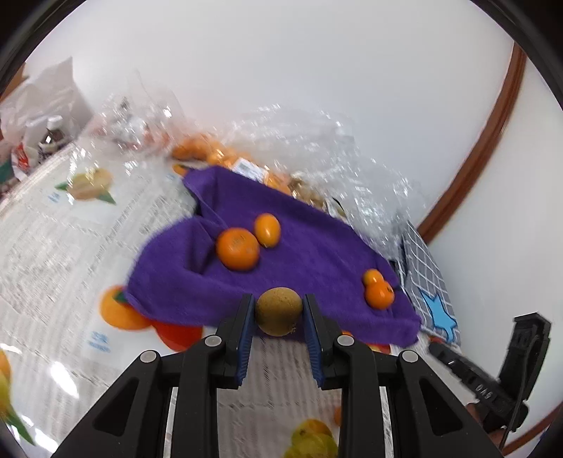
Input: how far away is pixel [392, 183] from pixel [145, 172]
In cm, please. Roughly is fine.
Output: approx. 40 cm
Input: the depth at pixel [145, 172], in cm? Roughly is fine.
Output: approx. 25 cm
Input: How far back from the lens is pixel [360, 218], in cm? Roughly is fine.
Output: approx. 41 cm
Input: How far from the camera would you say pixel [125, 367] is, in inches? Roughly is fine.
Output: approx. 4 in
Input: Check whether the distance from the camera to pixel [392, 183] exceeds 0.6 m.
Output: no
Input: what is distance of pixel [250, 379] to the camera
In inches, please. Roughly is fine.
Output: approx. 5 in
